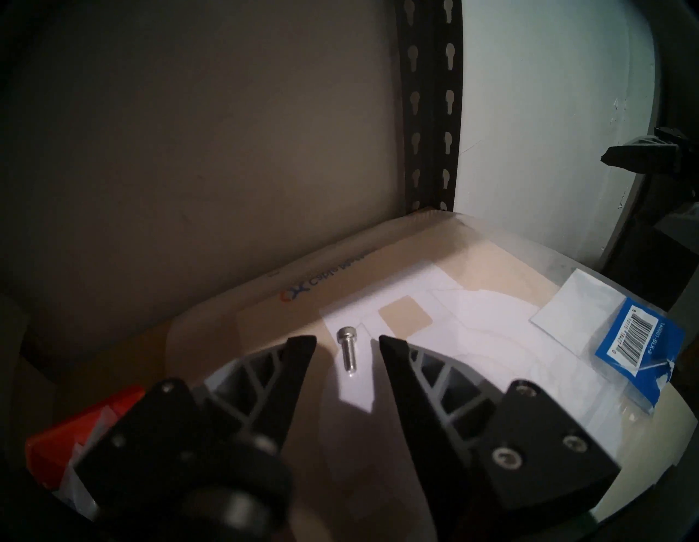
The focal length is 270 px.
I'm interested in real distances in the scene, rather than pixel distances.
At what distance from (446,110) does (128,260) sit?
0.31m

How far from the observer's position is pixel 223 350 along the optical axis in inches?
5.89

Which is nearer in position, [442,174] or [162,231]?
[162,231]

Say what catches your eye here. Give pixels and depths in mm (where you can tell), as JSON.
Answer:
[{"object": "case", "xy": [86, 427]}, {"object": "flat tan cardboard box", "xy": [212, 336], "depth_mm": 160}, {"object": "screw", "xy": [347, 348], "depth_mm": 137}, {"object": "white sheet", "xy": [446, 340], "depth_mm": 131}, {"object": "blue-labelled bag", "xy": [639, 340]}]

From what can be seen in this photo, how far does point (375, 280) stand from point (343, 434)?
0.09m

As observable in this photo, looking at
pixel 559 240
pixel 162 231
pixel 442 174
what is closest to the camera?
pixel 162 231

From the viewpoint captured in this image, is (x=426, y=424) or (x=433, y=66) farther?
(x=433, y=66)

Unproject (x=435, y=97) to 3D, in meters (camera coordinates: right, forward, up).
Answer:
(0.079, 0.222, 0.154)

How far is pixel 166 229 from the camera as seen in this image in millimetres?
205

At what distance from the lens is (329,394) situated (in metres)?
0.12

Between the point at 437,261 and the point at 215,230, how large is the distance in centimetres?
18.5

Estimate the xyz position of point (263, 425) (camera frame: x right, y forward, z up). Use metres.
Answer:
(-0.022, 0.067, -0.041)

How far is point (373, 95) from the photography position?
220 mm

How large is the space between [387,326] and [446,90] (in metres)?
0.21

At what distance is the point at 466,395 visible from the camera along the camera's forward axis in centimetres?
7.9

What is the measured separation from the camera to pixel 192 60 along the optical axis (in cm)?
14.8

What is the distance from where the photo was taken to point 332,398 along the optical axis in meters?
0.12

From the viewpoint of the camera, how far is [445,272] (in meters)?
0.17
